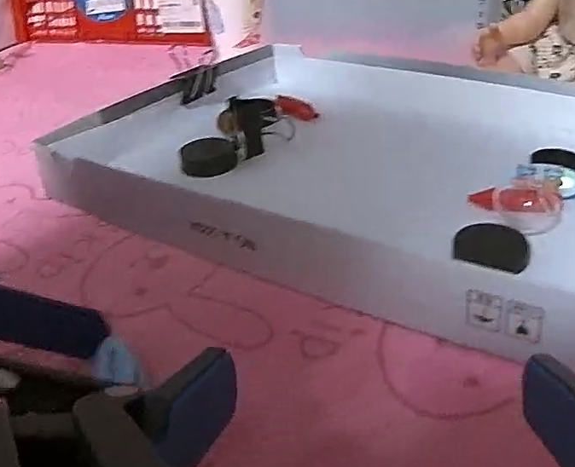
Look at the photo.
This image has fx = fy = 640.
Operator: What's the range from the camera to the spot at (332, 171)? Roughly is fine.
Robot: 0.35 m from the camera.
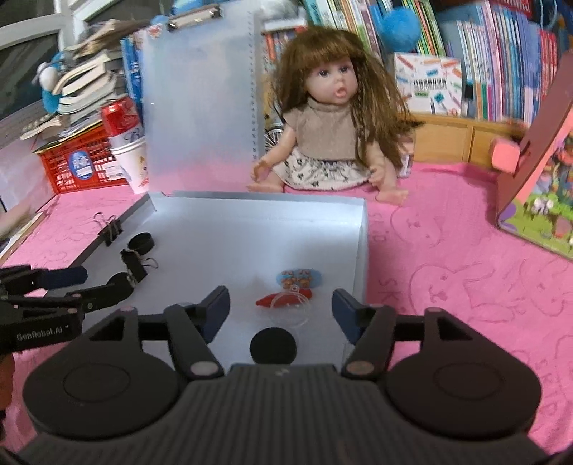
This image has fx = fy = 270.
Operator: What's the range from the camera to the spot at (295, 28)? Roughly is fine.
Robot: 0.33 m from the camera.
